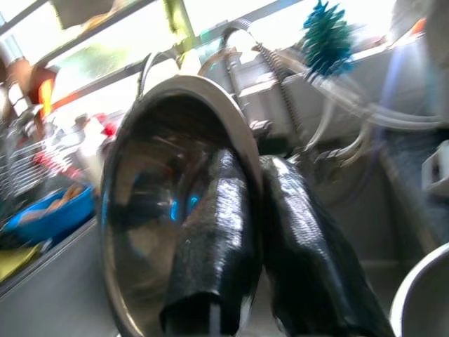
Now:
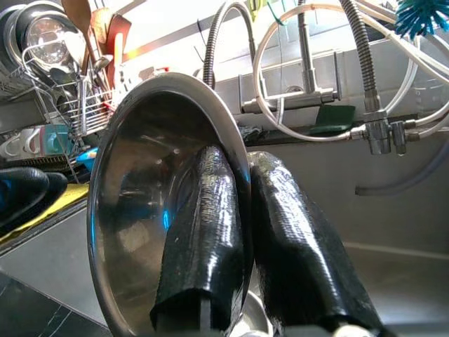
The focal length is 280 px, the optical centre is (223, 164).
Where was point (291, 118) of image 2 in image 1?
hidden
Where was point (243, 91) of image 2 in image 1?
hidden
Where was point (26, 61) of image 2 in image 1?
out of view
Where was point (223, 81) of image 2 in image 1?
hidden
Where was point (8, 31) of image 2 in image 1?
out of view
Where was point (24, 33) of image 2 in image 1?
out of view
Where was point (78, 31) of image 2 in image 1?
out of view
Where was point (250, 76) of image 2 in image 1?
hidden
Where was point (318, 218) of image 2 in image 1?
on the gripper
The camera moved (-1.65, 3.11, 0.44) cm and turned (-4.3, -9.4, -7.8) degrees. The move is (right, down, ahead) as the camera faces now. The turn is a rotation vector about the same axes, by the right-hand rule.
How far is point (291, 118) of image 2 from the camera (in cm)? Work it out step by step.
Match in image 1: hidden, so can't triangulate
Depth ~ 53.7 cm
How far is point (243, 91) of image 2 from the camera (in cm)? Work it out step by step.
Match in image 1: hidden, so can't triangulate
Depth ~ 57.7 cm
